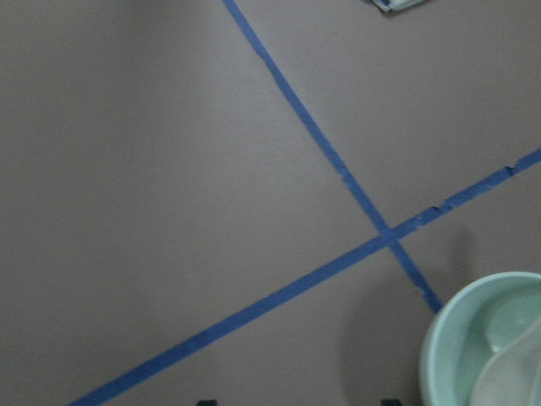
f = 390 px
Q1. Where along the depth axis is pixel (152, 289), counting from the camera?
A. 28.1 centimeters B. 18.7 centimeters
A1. A

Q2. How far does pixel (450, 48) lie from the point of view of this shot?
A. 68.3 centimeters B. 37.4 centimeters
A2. B

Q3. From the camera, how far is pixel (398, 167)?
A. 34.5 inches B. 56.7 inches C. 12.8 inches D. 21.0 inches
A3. C

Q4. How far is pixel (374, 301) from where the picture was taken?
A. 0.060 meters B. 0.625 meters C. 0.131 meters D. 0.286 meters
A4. D

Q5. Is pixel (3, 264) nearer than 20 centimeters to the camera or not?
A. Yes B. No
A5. B

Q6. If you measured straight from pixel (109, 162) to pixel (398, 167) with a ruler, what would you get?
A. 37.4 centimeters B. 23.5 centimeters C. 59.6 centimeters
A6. B

